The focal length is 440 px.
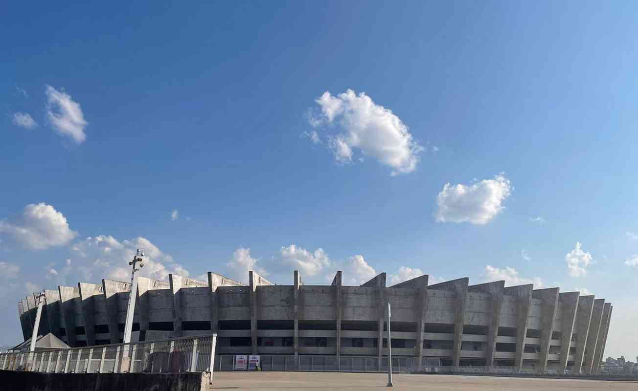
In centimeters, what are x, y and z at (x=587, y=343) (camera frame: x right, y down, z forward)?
(4131, 2278, 6831)

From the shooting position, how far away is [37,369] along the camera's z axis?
22344mm

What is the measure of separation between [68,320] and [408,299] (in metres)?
47.6

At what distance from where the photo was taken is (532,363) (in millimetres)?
60281

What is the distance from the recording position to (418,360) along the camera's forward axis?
48.8 m

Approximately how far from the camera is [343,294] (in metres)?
52.2

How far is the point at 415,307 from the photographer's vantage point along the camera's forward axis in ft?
175

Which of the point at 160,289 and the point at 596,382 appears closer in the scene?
the point at 596,382

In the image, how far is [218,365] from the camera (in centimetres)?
4522

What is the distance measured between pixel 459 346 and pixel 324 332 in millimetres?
16432

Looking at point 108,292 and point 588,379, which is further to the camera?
point 108,292

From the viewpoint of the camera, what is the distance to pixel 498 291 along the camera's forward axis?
55156 mm

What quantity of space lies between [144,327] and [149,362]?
153ft

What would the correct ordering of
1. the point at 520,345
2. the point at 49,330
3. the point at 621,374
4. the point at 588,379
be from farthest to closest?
the point at 49,330 → the point at 520,345 → the point at 621,374 → the point at 588,379

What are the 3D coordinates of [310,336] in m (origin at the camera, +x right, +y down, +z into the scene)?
(-0.95, 16.53, 52.16)

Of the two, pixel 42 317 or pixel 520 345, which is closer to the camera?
pixel 520 345

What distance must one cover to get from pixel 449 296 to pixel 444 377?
66.0 ft

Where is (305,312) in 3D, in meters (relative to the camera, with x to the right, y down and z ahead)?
(-1.58, 13.73, 52.22)

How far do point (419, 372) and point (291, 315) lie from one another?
1555cm

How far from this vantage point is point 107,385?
50.8 feet

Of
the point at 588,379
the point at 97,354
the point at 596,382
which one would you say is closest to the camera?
the point at 97,354

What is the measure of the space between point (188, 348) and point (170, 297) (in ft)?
152

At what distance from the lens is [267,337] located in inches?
2186
